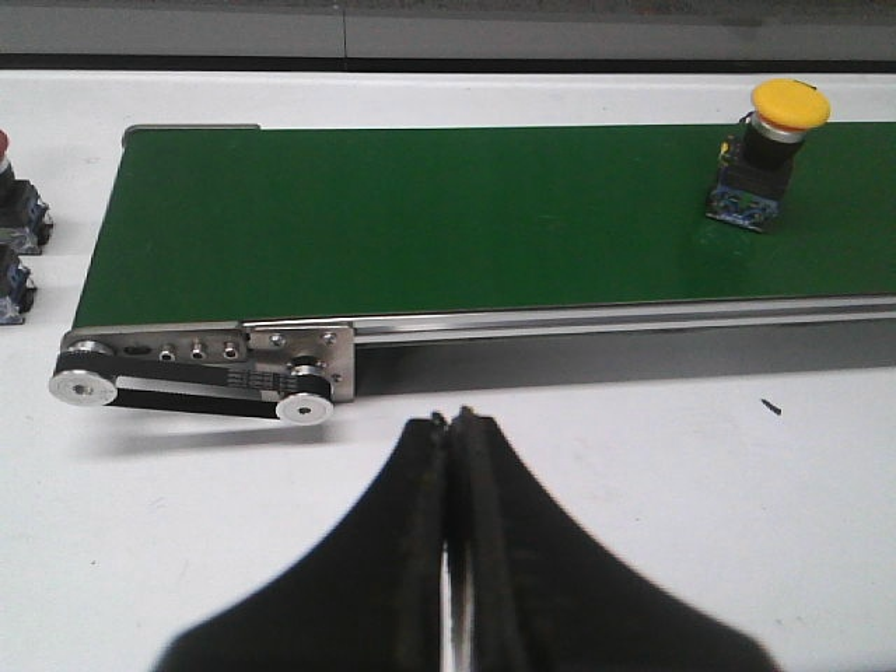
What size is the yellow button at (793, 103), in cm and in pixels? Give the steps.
Physical size ≈ 3.8 cm
Opposite edges: (753, 98), (829, 109)
Size in pixels = √((829 − 753)² + (109 − 98)²) = 77 px
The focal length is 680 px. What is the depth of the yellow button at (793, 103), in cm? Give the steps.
Depth = focal length × physical size / size in pixels = 680 × 3.8 / 77 = 33.6 cm
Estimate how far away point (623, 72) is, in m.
0.627
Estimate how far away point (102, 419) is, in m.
0.364
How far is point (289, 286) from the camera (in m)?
0.341
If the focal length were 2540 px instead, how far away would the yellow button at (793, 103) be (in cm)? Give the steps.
Depth = focal length × physical size / size in pixels = 2540 × 3.8 / 77 = 125.4 cm
